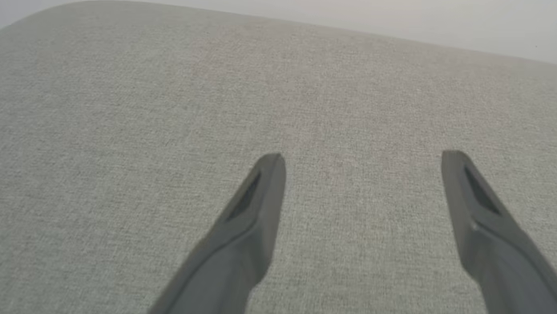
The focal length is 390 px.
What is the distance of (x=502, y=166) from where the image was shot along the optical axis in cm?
27.4

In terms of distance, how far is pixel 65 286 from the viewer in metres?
0.231

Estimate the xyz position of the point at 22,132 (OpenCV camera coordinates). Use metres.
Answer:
(-0.177, -0.020, 0.315)

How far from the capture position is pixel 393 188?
26.2 centimetres

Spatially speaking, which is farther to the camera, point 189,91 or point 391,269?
point 189,91

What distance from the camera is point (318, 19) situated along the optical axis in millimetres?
686

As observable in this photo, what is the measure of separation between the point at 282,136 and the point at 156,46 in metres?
0.193

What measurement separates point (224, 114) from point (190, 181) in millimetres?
71

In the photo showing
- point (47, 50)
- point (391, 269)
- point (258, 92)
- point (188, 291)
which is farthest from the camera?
point (47, 50)

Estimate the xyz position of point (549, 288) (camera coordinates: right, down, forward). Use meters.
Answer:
(0.043, 0.022, 0.059)

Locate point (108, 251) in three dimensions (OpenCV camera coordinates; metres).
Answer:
(-0.089, 0.049, 0.243)

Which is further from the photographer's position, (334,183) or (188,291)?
(334,183)

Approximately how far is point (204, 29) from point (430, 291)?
36.5 centimetres

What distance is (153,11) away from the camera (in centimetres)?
50.2

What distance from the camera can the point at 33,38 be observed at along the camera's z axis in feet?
1.445

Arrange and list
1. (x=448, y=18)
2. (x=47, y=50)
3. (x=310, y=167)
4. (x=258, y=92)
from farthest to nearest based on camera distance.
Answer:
1. (x=448, y=18)
2. (x=47, y=50)
3. (x=258, y=92)
4. (x=310, y=167)

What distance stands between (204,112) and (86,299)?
14.9cm

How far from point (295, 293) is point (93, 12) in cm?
44.0

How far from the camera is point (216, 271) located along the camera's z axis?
7.6 cm

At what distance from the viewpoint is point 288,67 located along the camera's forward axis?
1.253ft

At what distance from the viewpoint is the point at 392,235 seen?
239mm

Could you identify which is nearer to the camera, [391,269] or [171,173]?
[391,269]
